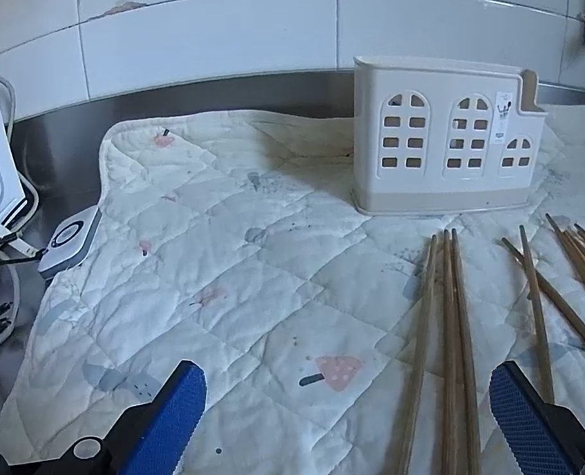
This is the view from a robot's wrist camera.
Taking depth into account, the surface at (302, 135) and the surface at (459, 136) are nineteen centimetres apart.
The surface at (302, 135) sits forty-six centimetres from the camera.
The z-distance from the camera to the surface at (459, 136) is thirty-three centimetres.
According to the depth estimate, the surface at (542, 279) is twenty-seven centimetres from the camera.
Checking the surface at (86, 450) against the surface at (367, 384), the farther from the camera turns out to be the surface at (367, 384).
